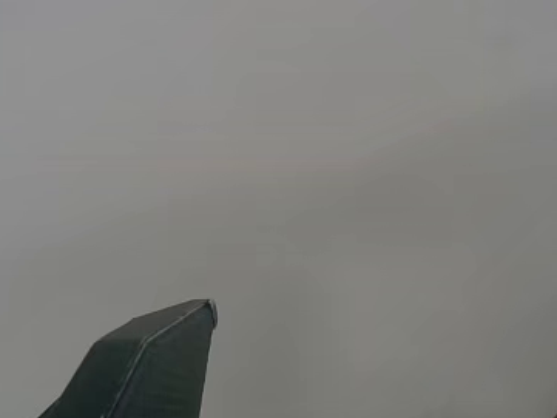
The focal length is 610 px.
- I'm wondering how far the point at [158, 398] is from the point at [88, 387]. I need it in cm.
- Approx. 0.9 cm
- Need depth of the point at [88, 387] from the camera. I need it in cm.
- Approx. 6.7 cm
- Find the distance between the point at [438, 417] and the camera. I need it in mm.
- Approx. 111 mm
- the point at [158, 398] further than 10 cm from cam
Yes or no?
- No
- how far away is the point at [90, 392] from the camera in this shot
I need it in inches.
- Approx. 2.6 in
